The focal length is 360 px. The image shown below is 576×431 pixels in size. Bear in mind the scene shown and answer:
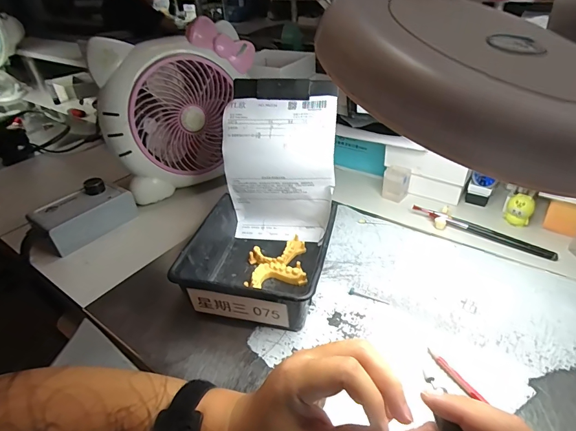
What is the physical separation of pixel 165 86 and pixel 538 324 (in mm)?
616

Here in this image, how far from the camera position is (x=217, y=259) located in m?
0.48

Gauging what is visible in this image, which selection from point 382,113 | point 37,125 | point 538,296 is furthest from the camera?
point 37,125

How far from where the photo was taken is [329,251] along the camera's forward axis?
1.654ft

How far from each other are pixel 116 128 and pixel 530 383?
60.7 centimetres

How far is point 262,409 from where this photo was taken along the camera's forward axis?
246mm

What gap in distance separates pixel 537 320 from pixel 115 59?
638 mm

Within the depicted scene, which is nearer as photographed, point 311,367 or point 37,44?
point 311,367

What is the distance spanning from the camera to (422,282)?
448 millimetres

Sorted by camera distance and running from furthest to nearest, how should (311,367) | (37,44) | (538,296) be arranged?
(37,44), (538,296), (311,367)

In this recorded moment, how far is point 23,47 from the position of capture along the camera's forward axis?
125.8cm

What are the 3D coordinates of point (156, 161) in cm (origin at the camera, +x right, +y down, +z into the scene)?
(-21.7, -9.0, 60.2)

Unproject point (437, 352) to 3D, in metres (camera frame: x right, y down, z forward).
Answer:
(0.151, 0.139, 0.361)

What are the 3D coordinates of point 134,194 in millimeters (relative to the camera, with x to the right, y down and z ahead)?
(-251, -35, 595)

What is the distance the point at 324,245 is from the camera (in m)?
0.41

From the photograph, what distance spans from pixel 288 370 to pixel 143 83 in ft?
1.61

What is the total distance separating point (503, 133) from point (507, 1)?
2063 mm

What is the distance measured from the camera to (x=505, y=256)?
48.0 cm

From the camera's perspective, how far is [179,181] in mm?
639

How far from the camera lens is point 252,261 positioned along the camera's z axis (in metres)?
0.48

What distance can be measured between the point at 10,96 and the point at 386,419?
1528 millimetres

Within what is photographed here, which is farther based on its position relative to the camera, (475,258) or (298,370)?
(475,258)

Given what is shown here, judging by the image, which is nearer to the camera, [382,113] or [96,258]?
[382,113]
